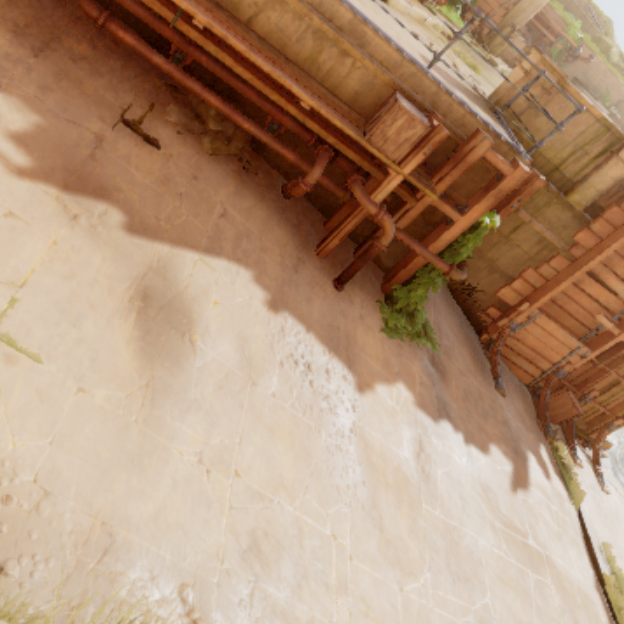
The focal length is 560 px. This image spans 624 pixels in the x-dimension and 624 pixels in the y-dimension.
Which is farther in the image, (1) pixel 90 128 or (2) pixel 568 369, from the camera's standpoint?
(2) pixel 568 369

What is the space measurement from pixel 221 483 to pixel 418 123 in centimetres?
476

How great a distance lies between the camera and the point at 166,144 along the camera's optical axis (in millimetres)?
6845

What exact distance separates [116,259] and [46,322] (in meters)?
1.12

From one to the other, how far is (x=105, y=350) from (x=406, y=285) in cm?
543

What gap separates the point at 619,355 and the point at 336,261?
7.99 meters

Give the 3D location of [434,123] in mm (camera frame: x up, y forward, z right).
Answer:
(2530, 7158, 1626)

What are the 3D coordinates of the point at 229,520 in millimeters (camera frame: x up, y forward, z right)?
(-1788, 5298, -735)

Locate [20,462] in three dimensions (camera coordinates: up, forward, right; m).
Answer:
(-1.01, 4.04, -2.03)

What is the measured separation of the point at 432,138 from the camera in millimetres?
7025

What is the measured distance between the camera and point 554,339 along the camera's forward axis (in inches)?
482

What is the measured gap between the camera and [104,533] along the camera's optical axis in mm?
4265

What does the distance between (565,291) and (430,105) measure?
19.7ft

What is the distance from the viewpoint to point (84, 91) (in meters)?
6.28

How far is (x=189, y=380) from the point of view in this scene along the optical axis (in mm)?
5689

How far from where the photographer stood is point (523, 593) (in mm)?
8398

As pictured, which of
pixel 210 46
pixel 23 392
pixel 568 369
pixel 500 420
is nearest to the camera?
pixel 23 392

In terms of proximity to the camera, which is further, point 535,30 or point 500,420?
point 535,30

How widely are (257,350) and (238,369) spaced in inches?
17.4

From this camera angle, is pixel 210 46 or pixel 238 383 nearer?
pixel 238 383

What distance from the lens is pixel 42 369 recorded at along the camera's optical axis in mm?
4534

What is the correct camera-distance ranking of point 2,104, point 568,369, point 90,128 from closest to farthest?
point 2,104 < point 90,128 < point 568,369

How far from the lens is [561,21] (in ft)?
82.8
